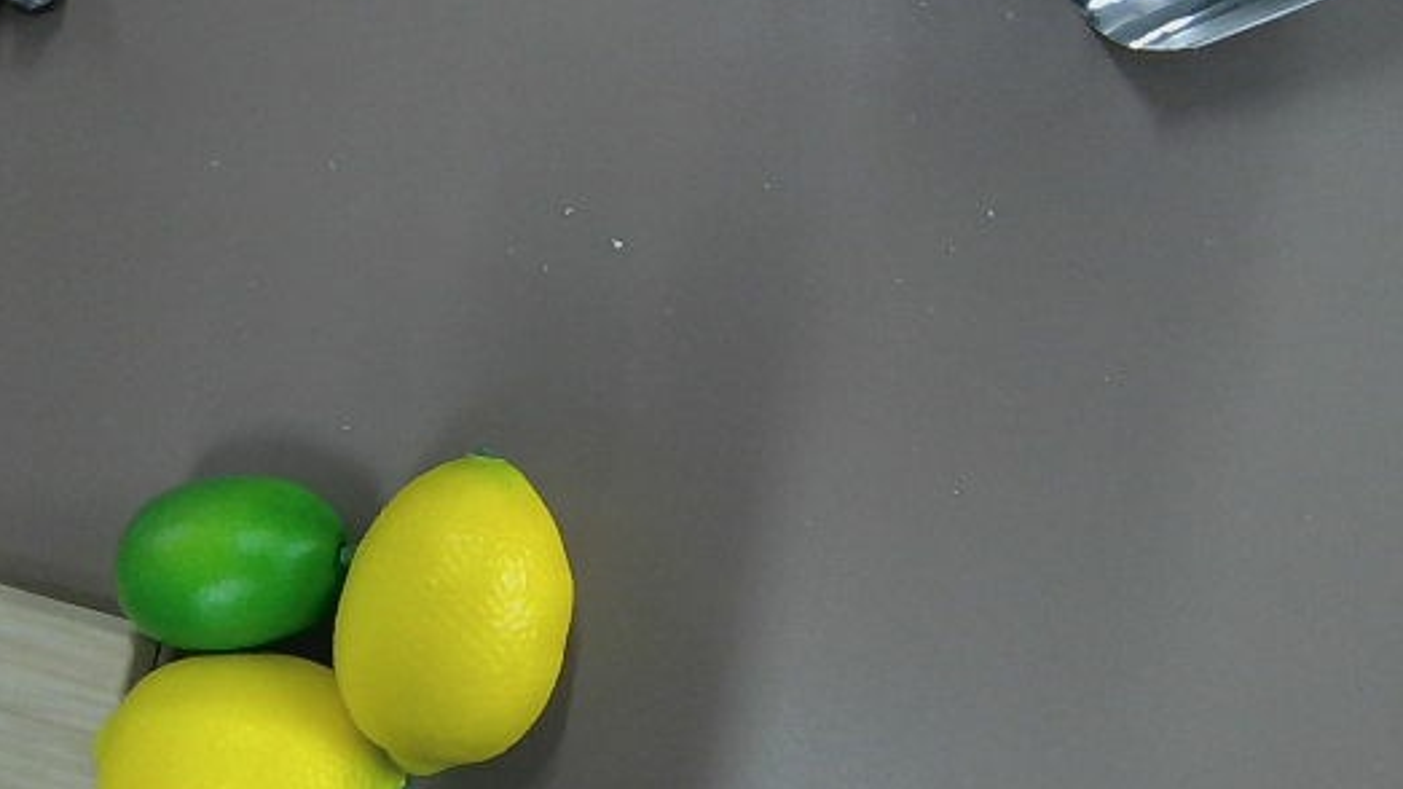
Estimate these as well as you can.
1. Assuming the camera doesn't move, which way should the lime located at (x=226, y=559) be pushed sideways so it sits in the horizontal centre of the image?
Right
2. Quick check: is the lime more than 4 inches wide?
No
